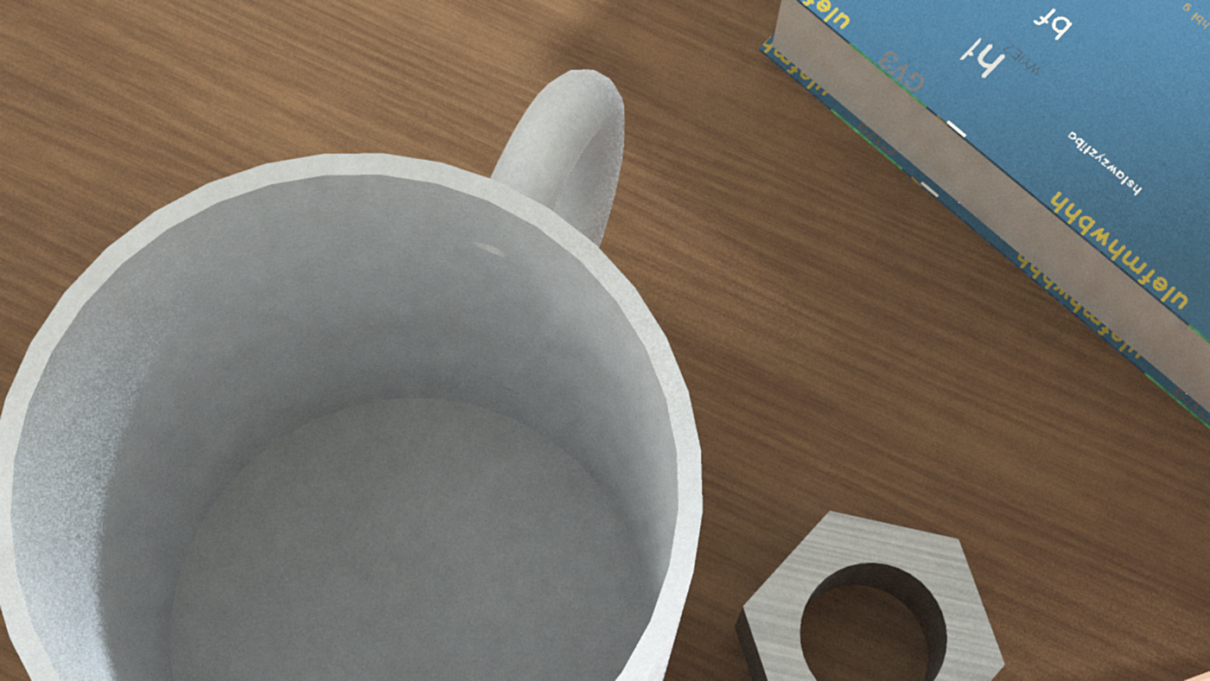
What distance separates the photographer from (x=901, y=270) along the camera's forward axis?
393mm

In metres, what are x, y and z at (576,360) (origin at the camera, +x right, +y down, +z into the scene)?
(-0.004, 0.003, 0.318)

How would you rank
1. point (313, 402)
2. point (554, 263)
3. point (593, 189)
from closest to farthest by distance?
point (554, 263) → point (593, 189) → point (313, 402)

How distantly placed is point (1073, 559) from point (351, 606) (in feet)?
0.421

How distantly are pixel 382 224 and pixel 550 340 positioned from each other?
0.037m

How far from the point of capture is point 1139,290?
0.368m

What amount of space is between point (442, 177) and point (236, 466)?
0.113 meters

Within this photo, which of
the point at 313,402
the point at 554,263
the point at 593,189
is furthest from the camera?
the point at 313,402

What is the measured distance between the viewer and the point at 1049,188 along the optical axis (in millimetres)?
366

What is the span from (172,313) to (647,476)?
0.242ft

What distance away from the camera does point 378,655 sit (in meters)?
0.366

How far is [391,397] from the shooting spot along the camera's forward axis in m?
0.379

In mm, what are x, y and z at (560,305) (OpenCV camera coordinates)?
(-6, -5, 299)

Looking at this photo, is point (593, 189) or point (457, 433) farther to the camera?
point (457, 433)

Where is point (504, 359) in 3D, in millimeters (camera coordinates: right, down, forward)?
(-16, 3, 345)

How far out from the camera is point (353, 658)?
366 mm

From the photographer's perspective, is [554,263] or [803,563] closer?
[554,263]

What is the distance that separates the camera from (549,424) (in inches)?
14.50

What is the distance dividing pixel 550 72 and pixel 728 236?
0.047 metres

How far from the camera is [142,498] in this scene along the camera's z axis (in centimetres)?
33.2

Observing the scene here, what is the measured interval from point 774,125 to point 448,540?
10.1cm

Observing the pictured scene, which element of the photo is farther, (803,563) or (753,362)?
(753,362)

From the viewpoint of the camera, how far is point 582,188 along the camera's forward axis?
0.343 meters
